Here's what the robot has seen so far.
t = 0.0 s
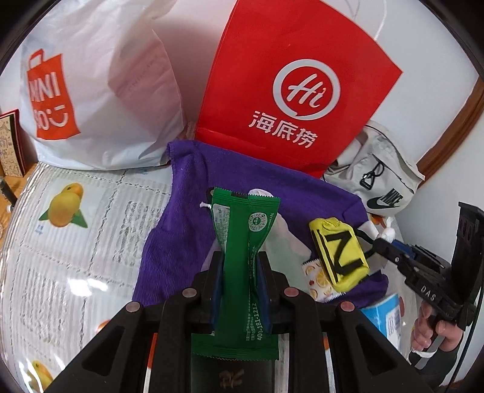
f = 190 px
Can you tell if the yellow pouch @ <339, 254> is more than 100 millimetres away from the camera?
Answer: Yep.
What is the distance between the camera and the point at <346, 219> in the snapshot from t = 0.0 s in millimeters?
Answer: 308 millimetres.
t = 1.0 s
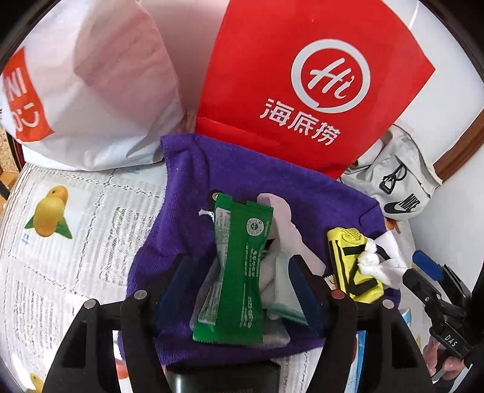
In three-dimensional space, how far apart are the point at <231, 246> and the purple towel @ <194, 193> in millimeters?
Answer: 66 millimetres.
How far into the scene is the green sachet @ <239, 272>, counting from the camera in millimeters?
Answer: 139 millimetres.
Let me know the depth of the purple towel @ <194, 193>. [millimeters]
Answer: 175 millimetres.
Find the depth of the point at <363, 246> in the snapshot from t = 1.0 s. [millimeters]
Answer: 196 millimetres.
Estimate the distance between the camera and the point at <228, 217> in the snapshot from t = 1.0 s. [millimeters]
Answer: 155 millimetres.
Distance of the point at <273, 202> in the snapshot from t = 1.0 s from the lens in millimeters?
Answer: 182 millimetres.
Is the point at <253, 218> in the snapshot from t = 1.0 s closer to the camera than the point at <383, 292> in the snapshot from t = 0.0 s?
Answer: Yep.
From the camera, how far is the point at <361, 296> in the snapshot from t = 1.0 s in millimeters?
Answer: 158 millimetres.
